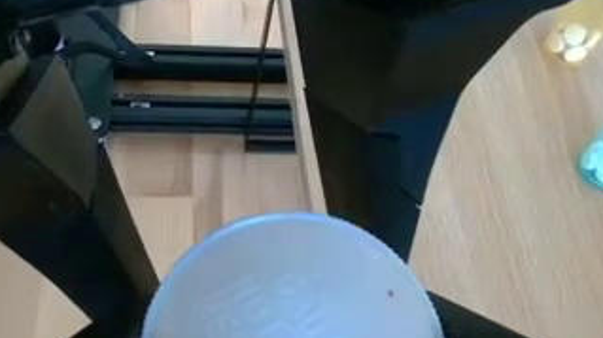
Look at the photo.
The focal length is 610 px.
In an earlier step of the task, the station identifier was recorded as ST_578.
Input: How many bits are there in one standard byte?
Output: Eight bits
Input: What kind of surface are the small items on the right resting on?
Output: A light wooden surface
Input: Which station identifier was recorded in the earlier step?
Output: ST_578
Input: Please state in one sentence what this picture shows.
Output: The picture shows a close view of a round, pale object with a ridged edge, with black equipment and light wooden surfaces behind it.
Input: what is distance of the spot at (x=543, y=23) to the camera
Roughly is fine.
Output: ~35 cm
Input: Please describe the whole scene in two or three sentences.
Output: A round, whitish object with a ridged rim occupies the lower centre of the view, with black parts around it. On the right, a curved light wooden surface holds a small yellowish item with pale rounded pieces and a partly visible turquoise item. Black bars and pale wooden boards are visible on the left.
